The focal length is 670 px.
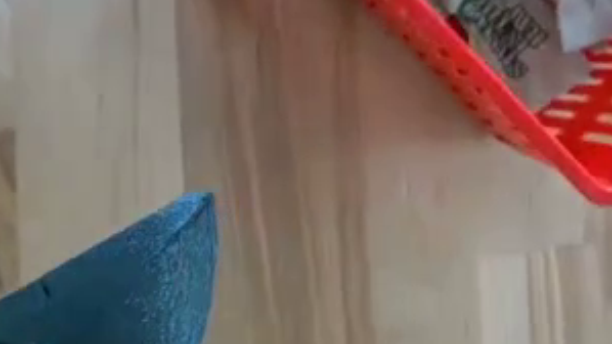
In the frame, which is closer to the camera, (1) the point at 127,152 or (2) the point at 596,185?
(2) the point at 596,185

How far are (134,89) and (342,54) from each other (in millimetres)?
62

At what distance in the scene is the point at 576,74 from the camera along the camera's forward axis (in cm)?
19.7

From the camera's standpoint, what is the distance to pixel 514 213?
21.1 centimetres

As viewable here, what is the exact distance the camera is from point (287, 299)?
0.656ft

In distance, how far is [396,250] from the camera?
0.673 feet

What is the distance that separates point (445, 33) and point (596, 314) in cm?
12.0

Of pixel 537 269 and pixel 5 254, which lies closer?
pixel 5 254

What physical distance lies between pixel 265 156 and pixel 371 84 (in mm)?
39

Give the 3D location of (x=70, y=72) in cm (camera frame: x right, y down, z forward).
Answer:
(-6.5, -2.8, 18.9)

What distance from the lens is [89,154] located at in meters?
0.190

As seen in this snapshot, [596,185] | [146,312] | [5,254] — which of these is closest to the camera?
[146,312]

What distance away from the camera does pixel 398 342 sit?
20.6cm

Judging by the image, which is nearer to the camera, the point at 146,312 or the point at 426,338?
the point at 146,312

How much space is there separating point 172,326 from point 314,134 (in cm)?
11.6

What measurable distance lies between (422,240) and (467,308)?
1.03 inches

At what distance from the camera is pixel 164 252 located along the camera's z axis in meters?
0.087

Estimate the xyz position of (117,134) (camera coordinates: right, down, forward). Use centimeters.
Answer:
(-5.3, -1.1, 19.2)

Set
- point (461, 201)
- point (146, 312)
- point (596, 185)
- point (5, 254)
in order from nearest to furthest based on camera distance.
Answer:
1. point (146, 312)
2. point (596, 185)
3. point (5, 254)
4. point (461, 201)

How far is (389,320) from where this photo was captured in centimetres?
20.5

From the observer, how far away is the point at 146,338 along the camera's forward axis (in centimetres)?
8.4

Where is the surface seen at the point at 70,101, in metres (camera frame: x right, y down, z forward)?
(-0.065, -0.020, 0.189)

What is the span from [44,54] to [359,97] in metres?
0.091
